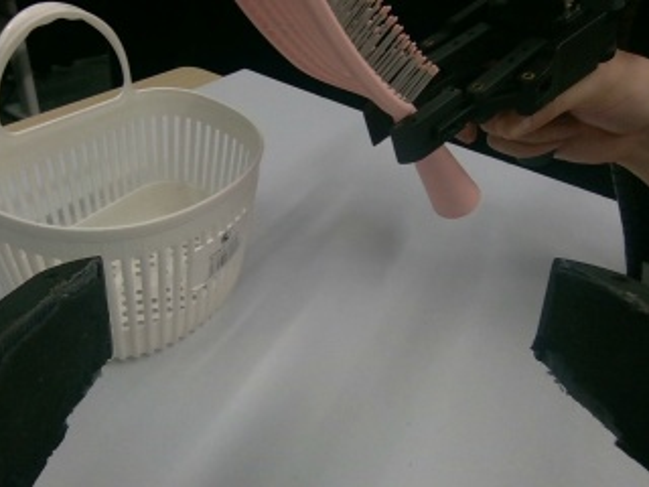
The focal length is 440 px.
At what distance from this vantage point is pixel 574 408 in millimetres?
288

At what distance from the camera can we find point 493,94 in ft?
0.733

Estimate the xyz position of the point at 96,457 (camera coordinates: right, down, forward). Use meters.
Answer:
(-0.109, 0.103, 0.200)

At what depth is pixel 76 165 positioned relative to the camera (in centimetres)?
25.0

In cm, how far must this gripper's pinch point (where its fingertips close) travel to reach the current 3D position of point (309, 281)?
21.1

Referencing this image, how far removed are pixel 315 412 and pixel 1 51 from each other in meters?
0.237

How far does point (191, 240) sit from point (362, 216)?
8.51 inches

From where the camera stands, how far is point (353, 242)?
0.369m

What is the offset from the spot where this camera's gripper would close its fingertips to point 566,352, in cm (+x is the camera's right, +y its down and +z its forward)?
(4.4, 1.2, -3.1)

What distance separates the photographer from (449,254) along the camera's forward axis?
0.384 meters

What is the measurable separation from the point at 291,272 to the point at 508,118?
0.564ft

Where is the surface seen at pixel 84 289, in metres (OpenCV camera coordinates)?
(-0.042, 0.008, 0.073)

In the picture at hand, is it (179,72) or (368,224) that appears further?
(179,72)

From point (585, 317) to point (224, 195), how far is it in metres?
0.164

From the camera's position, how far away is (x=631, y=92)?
0.252 metres

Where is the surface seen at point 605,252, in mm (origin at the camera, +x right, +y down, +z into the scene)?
(261, 9, 434)

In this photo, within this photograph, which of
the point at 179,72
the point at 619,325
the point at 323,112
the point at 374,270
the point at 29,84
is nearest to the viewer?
the point at 619,325

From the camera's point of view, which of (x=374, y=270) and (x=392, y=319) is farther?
(x=374, y=270)

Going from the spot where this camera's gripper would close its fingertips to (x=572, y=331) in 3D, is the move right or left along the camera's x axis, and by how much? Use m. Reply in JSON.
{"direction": "right", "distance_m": 0.045}

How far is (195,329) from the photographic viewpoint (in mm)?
266

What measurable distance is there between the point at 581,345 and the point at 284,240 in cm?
28.4

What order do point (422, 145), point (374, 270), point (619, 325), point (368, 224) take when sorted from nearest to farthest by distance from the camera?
1. point (619, 325)
2. point (422, 145)
3. point (374, 270)
4. point (368, 224)

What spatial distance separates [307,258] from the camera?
341 mm

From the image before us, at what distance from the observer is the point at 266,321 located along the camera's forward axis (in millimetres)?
286

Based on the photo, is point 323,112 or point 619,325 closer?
point 619,325

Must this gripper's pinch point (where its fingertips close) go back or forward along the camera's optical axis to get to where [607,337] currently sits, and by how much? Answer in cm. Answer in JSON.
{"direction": "back", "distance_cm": 3.8}

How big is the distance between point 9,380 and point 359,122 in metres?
0.533
